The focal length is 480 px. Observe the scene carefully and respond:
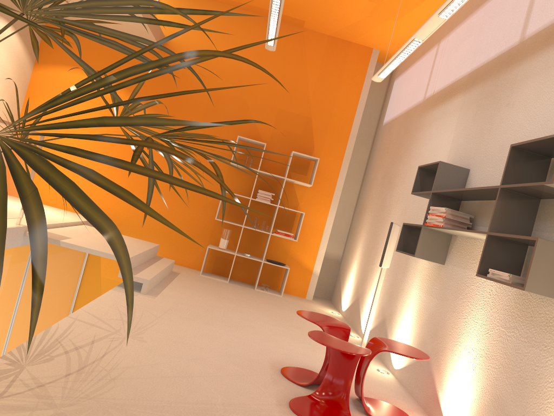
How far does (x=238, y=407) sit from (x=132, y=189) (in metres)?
4.85

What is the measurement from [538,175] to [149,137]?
2247 millimetres

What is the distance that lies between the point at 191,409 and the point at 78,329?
1.18 meters

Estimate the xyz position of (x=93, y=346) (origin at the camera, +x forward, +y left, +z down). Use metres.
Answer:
(3.00, 1.15, 0.86)

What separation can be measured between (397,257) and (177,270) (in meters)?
3.08

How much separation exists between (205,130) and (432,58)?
3.24m

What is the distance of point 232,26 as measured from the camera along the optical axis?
701 cm

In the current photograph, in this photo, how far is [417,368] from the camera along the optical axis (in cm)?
379

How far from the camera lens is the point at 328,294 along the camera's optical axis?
7.62m

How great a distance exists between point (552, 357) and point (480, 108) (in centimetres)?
225

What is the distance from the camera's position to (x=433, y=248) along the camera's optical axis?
3.81 m

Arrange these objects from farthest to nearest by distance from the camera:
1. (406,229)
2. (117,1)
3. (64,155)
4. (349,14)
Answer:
(64,155) > (349,14) > (406,229) > (117,1)

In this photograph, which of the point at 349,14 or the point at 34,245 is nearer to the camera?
the point at 34,245

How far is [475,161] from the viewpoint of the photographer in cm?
376

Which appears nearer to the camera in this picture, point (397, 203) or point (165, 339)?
point (165, 339)

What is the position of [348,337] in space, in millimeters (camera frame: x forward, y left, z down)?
(3396, -504, 913)

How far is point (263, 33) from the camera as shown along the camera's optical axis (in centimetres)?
704

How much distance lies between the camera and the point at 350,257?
6961 millimetres

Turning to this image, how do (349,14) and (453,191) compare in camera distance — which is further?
(349,14)

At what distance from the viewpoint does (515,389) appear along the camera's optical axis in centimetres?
255

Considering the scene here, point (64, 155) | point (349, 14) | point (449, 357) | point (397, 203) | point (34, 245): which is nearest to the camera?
point (34, 245)

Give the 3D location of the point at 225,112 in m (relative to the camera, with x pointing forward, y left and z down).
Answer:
(7.01, 0.75, -1.40)

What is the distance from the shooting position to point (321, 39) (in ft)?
23.3
